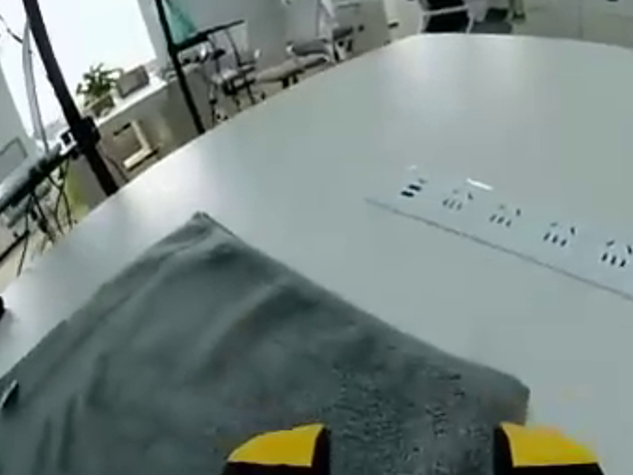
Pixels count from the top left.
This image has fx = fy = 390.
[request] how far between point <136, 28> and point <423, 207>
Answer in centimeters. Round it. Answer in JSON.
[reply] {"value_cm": 482}
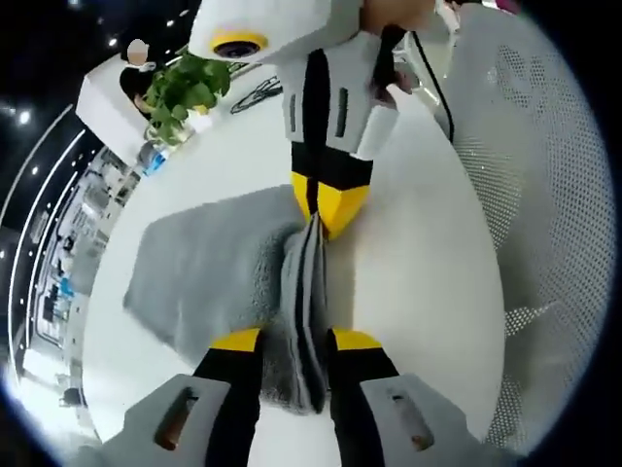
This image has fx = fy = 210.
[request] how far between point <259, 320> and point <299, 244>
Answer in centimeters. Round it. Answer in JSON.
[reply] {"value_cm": 6}
